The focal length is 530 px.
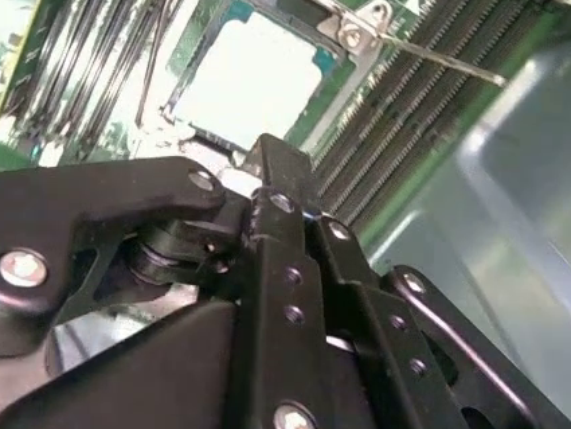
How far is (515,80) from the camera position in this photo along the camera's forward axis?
0.225 m

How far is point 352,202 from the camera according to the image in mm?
248

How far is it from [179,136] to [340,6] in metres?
0.082

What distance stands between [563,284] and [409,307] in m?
0.086

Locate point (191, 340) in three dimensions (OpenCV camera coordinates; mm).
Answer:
(-14, 18, 78)

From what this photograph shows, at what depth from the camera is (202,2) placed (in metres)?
0.195

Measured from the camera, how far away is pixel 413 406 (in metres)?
0.079

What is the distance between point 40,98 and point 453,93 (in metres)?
0.168

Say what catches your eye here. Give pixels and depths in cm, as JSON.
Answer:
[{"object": "thin metal lever", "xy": [442, 59], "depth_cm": 21.2}]

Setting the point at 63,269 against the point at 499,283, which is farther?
the point at 499,283

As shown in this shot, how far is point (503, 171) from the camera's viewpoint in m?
0.213

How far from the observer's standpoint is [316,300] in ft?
0.303

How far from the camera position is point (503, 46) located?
21.5 centimetres

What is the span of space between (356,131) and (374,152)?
0.013 m

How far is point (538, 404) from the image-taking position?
10.3cm

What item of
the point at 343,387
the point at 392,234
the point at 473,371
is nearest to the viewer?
the point at 343,387

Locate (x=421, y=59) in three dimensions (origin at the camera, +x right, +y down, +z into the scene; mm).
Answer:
(54, -62, 215)

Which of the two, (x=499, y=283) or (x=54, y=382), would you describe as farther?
(x=499, y=283)
